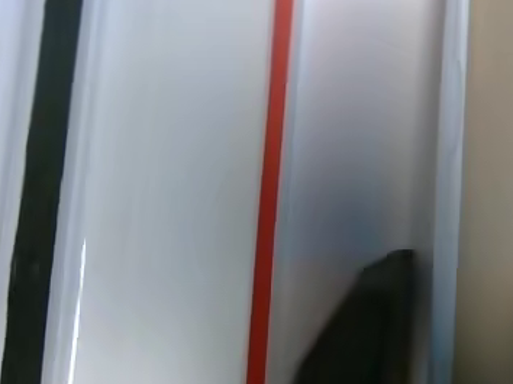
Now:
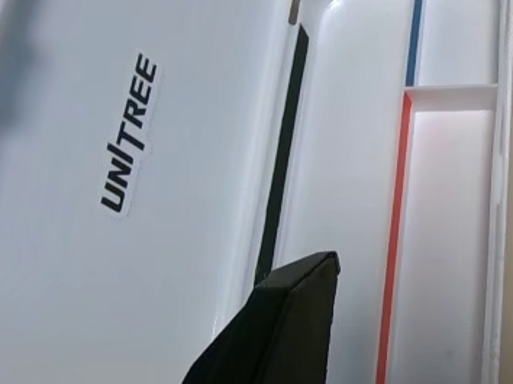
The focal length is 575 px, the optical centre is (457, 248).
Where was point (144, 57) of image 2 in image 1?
out of view
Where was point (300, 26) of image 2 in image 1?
out of view
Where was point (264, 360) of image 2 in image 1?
on the gripper
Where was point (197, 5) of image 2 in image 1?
out of view
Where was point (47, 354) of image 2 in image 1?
out of view
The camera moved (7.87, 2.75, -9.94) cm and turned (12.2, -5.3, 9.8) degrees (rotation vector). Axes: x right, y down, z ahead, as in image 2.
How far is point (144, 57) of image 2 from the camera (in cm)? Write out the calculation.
In image 1: out of view, so can't triangulate
Estimated depth ≈ 18.1 cm
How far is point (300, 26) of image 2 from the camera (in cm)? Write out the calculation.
In image 1: out of view, so can't triangulate
Estimated depth ≈ 23.1 cm
